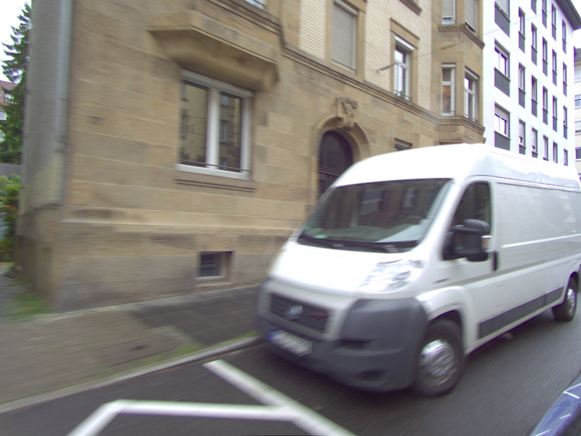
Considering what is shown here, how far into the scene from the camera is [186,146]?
1266 centimetres

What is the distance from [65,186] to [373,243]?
500cm

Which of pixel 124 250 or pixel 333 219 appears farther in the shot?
pixel 124 250

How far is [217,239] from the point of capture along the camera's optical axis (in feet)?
23.2

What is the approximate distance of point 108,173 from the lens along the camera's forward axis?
5831mm

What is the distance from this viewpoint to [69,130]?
575 centimetres

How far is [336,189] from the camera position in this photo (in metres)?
4.82

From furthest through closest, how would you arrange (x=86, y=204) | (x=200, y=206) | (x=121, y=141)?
(x=200, y=206), (x=121, y=141), (x=86, y=204)

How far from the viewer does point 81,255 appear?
552cm

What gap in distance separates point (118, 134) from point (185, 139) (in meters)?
6.91

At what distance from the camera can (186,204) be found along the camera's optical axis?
22.0 ft

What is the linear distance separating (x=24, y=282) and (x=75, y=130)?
4.70 metres

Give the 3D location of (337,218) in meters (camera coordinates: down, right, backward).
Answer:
(0.00, 0.63, -4.80)

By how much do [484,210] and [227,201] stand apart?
15.5ft

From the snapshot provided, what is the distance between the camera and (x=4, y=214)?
13.6 metres

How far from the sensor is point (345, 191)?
4748 mm

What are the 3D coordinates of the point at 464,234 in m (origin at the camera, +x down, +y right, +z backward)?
(0.15, 1.58, -3.29)

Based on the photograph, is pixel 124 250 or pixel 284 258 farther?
pixel 124 250

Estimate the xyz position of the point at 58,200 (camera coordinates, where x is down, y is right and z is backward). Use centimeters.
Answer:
(-28, -386, -595)

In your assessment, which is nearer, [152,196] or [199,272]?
[152,196]

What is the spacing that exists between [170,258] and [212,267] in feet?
3.79

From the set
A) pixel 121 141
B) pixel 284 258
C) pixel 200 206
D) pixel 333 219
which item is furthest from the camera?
pixel 200 206

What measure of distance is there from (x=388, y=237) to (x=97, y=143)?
4.76 metres
